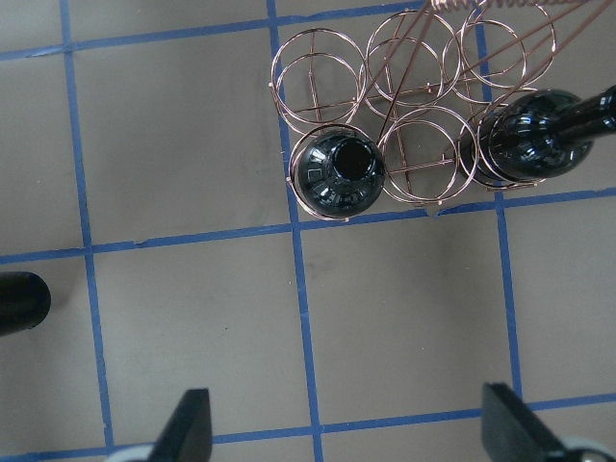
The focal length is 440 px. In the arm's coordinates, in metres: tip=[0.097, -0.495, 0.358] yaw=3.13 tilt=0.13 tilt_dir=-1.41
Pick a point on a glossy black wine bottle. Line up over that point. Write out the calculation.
Glossy black wine bottle: pixel (540, 137)
Where the gripper would land: (329, 292)
Gap right in the image ≈ 0.161 m
Gap up in the image ≈ 0.135 m
Image right, in the arm's axes = (cos(yaw), sin(yaw)) = (cos(3.13), sin(3.13)) = (-1.000, 0.012)
Image up, in the arm's axes = (-sin(yaw), cos(yaw)) = (-0.012, -1.000)
Move = gap right · image right + gap up · image up = 0.161 · (-1.000, 0.012) + 0.135 · (-0.012, -1.000) = (-0.163, -0.133) m
Goal = tip + move = (0.097, -0.495) + (-0.163, -0.133) = (-0.066, -0.628) m
Length of the move = √((-0.163)² + (-0.133)²) = 0.210 m
Lined up before the move (within 0.02 m)? 0.210 ≥ 0.02, so no
